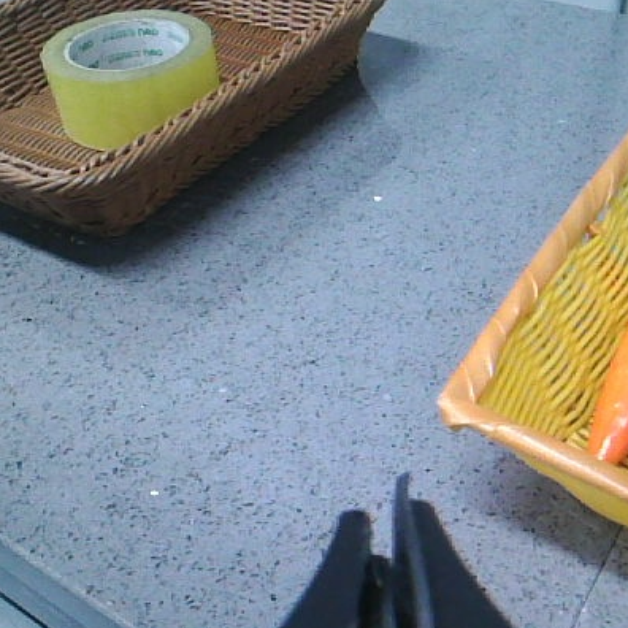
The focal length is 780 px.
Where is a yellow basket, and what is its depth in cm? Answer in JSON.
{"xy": [506, 349], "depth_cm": 30.3}
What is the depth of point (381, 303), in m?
0.42
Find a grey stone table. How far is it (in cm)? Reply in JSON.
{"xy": [254, 357], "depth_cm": 39.5}
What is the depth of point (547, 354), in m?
0.33
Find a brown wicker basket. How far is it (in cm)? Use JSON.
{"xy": [254, 111], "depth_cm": 50.4}
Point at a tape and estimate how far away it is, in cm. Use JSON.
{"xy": [129, 75], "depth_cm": 48.2}
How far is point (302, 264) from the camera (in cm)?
44.7
